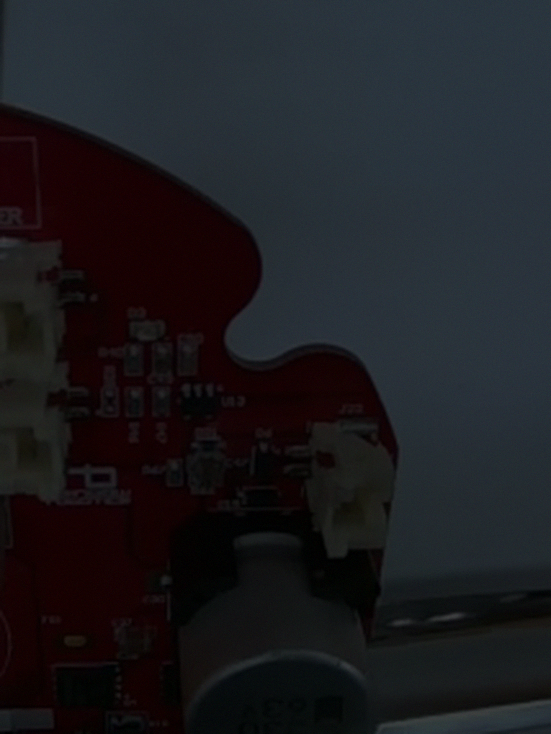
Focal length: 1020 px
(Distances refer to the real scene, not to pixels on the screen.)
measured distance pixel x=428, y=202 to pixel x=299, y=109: 1.7 inches
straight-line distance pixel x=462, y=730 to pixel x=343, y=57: 7.3 inches
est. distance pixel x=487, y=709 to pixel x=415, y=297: 4.7 inches
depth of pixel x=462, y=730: 11.7 inches
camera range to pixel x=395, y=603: 12.2 inches
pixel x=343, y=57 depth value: 9.3 inches
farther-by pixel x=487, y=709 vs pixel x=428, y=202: 1.5 inches
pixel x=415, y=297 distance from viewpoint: 10.6 inches
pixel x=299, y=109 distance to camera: 9.3 inches
